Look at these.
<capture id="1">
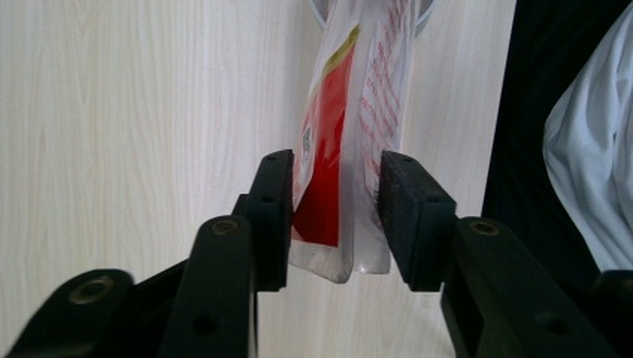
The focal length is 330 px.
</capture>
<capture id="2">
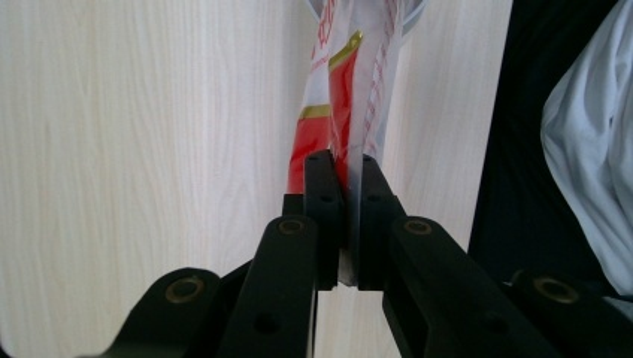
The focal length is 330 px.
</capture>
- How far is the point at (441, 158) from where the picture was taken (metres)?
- 0.312 metres
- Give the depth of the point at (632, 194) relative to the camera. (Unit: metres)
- 0.293 metres
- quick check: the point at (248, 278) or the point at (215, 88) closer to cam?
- the point at (248, 278)
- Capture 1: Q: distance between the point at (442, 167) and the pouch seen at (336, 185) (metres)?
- 0.226 metres
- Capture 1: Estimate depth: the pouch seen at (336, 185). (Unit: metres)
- 0.111 metres
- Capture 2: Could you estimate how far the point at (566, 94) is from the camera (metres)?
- 0.321 metres
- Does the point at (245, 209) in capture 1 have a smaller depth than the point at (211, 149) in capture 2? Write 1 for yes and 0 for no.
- 1
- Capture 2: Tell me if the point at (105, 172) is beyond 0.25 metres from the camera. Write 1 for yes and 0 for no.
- 1
